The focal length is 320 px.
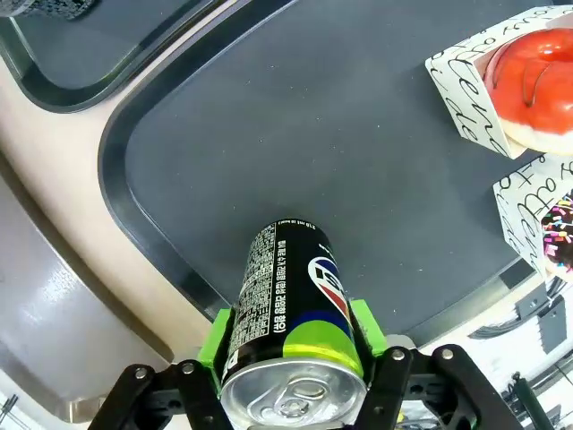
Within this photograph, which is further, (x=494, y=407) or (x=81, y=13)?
(x=81, y=13)

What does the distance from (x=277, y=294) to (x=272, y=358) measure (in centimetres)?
3.2

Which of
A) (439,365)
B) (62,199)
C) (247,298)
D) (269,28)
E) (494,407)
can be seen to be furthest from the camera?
(62,199)

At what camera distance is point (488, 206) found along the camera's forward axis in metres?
0.192

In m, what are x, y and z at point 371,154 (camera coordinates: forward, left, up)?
(0.179, -0.049, 0.037)

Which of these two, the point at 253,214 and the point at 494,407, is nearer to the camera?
the point at 494,407

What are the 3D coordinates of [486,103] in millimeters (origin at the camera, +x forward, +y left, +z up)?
(117, -88, 51)

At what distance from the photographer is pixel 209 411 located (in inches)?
2.96

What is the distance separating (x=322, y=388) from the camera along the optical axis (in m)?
0.094

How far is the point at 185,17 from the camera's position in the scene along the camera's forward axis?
0.475 feet

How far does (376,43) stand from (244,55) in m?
0.071

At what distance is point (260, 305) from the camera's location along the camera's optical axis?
0.116 meters

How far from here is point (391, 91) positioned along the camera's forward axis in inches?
6.44

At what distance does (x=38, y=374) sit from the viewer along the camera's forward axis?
285 mm

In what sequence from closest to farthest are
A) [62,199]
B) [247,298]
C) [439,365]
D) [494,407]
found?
[494,407] → [439,365] → [247,298] → [62,199]

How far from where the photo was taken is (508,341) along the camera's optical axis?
1.525 ft

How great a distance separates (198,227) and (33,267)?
165 millimetres

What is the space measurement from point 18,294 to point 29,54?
0.715 feet

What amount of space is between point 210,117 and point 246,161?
0.032 meters

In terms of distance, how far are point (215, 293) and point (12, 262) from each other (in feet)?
0.645

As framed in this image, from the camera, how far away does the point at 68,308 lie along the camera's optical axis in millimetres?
232

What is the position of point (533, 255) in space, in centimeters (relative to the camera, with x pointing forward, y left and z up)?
(16.2, -15.5, -2.3)

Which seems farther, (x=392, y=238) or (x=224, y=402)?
(x=392, y=238)
